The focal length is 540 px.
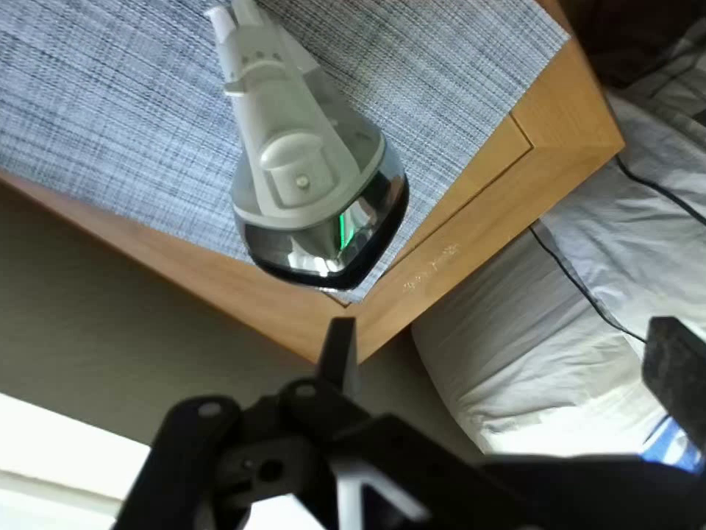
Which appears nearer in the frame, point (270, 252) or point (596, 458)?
point (596, 458)

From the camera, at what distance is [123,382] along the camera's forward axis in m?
0.466

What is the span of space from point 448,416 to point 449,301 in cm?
18.3

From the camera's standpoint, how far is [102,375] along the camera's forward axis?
0.453 meters

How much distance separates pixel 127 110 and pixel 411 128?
0.228 metres

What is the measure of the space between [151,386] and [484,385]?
487mm

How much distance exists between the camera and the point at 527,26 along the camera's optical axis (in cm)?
44.4

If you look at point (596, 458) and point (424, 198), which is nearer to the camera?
point (596, 458)

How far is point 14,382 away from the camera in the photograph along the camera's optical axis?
385 millimetres

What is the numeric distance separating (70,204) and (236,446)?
0.415 metres

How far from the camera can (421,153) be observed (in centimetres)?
49.5

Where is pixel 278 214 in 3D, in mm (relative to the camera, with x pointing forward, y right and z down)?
(251, -34, -23)

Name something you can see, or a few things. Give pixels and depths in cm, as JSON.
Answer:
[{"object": "iron", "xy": [294, 162], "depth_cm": 25.0}]

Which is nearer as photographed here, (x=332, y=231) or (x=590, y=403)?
(x=332, y=231)

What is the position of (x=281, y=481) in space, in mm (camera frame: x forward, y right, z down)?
(117, -15, 46)

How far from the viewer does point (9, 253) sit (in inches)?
17.93

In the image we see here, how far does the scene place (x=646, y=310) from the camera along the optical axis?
0.697 m

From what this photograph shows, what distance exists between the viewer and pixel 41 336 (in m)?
0.431
